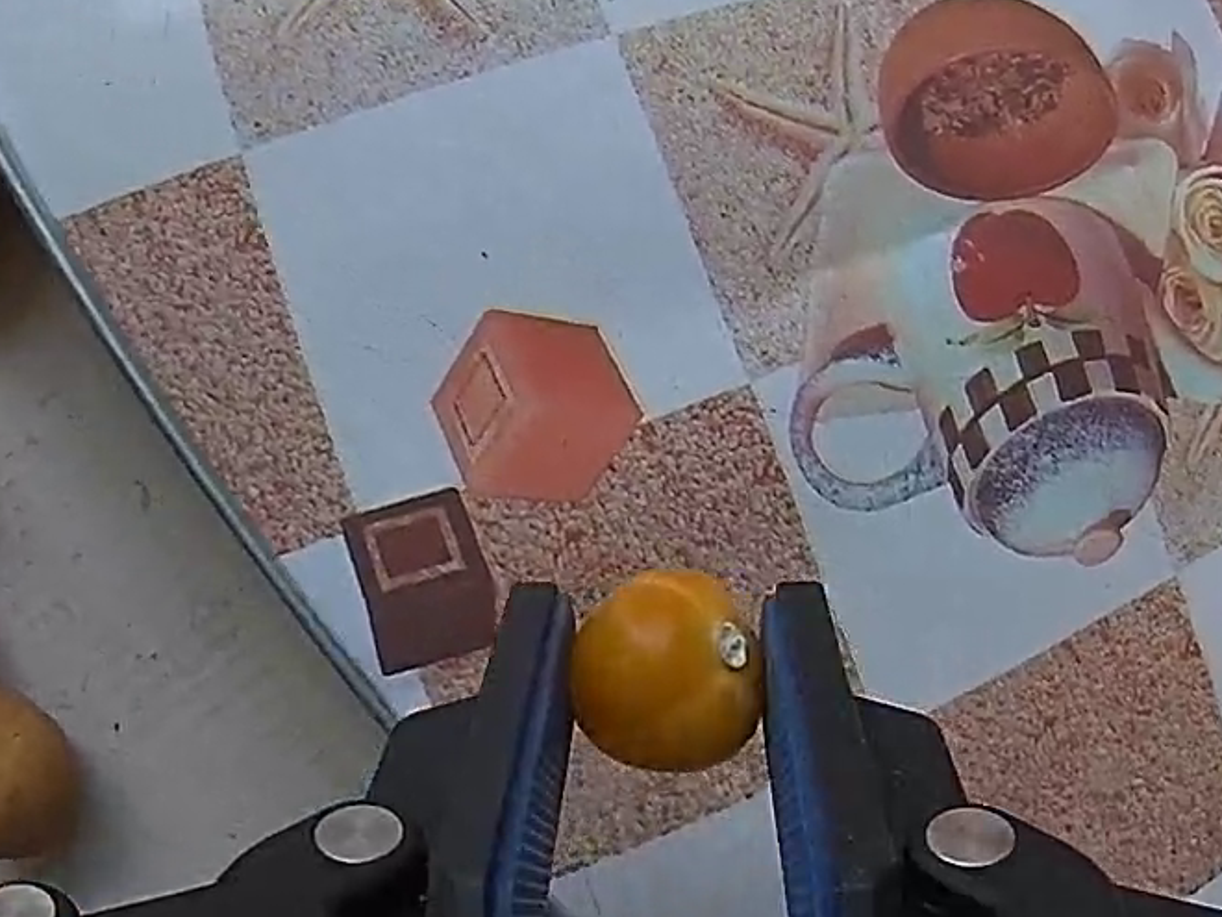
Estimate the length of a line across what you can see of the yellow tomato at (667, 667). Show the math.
Actual size ≈ 2.1 cm
Opposite edges: (667, 571), (667, 773)
Size in the image = 773 - 571 = 202 px
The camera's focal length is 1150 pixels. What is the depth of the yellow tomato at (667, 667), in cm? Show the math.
Depth = focal length · actual size / size in the image = 1150 · 2.1 / 202 = 12.0 cm
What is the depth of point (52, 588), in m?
0.154
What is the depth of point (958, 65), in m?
0.207
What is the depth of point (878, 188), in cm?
19.9
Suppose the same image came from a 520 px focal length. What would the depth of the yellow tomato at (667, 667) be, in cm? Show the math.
Depth = focal length · actual size / size in the image = 520 · 2.1 / 202 = 5.4 cm
